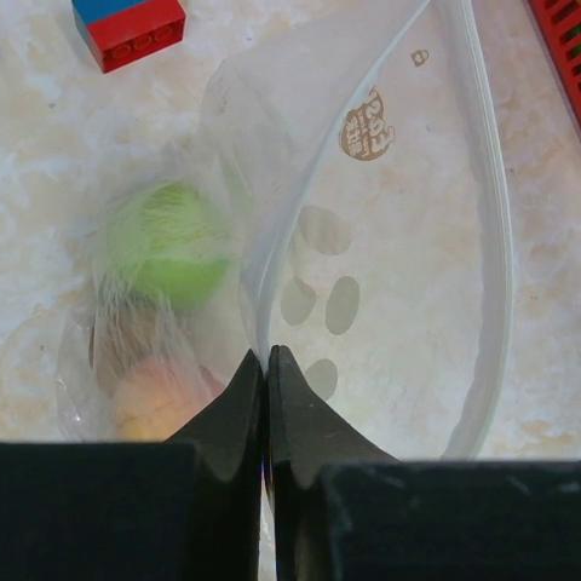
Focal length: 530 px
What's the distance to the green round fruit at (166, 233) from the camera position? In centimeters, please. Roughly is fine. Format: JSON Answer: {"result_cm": 32}
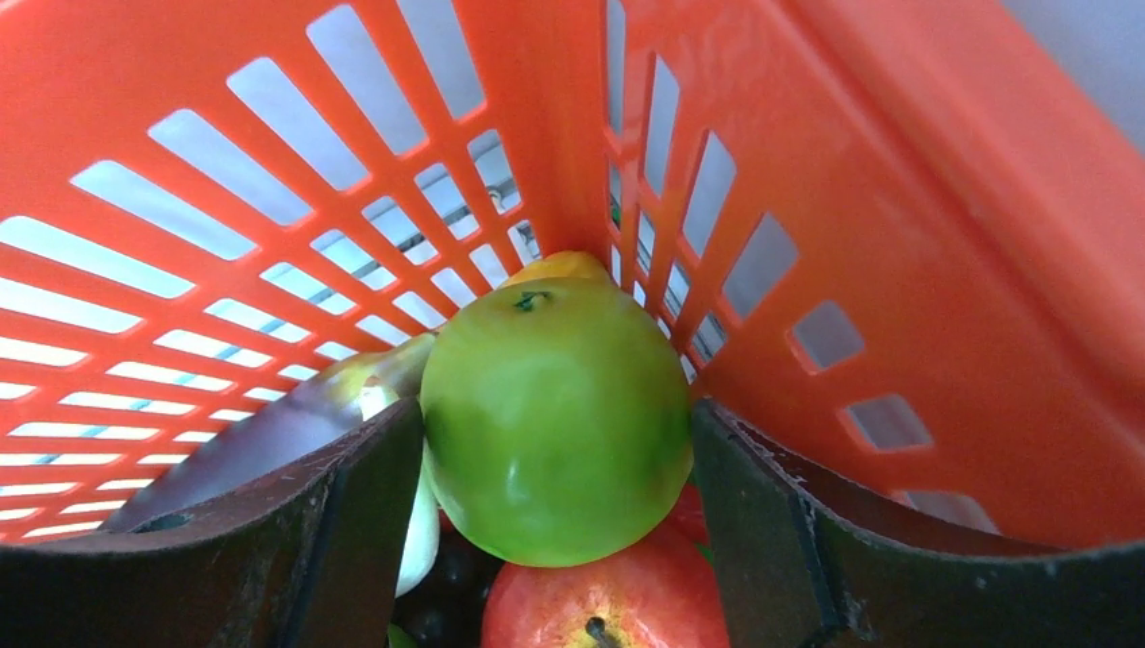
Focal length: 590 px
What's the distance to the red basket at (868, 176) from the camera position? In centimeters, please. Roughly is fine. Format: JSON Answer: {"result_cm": 6}
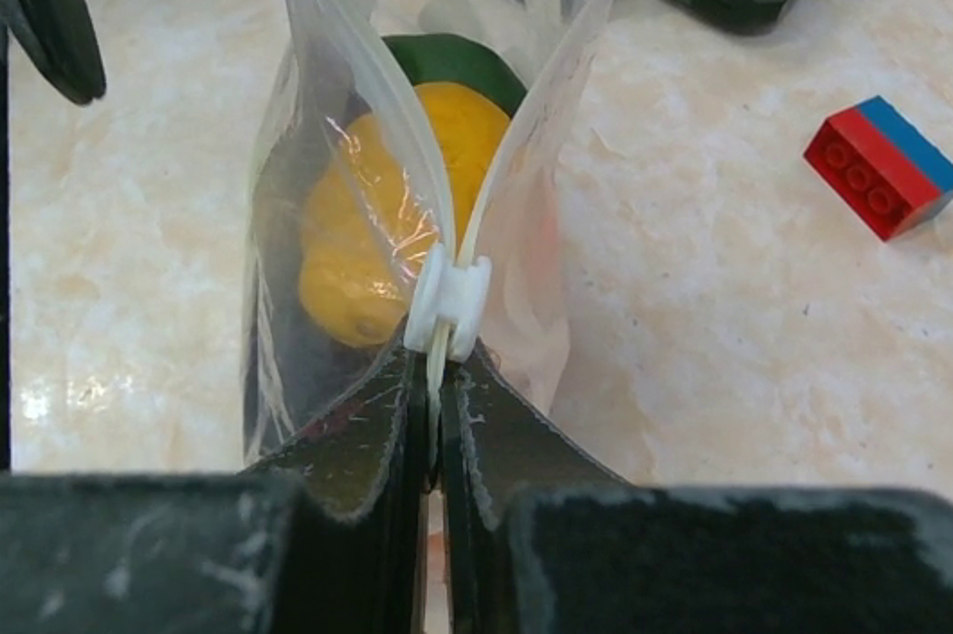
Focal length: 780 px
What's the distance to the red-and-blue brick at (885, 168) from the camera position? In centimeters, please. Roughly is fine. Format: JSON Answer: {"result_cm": 38}
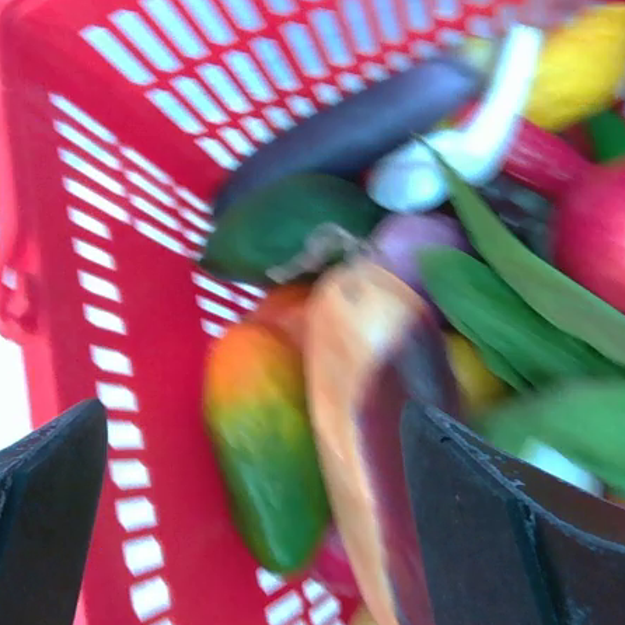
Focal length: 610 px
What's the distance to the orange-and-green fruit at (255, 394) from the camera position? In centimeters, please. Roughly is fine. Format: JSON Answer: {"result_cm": 28}
